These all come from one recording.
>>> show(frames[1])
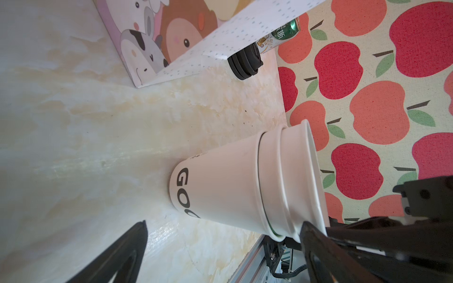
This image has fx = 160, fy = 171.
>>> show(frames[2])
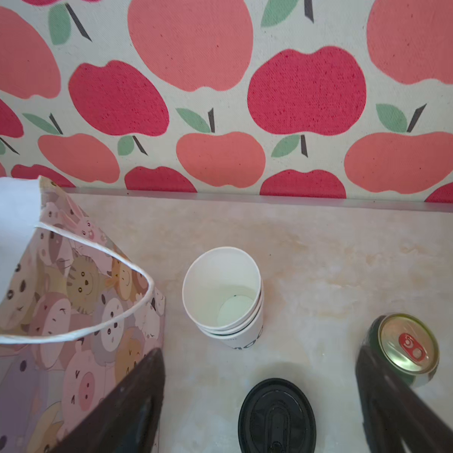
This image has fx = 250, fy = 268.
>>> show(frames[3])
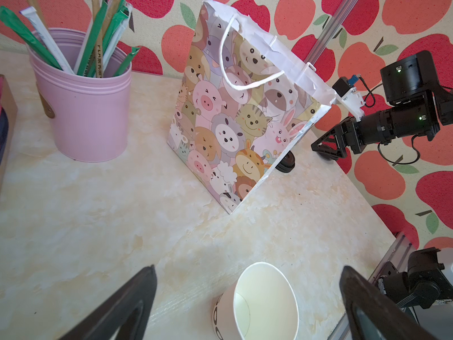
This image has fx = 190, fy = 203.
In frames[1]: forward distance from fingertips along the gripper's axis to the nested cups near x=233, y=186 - 0.03 meters
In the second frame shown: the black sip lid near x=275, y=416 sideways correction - 0.02 meters to the right
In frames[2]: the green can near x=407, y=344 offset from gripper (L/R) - 0.15 meters to the right
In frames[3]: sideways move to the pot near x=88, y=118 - 0.22 meters to the left
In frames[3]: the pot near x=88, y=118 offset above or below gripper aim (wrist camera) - 0.02 meters up
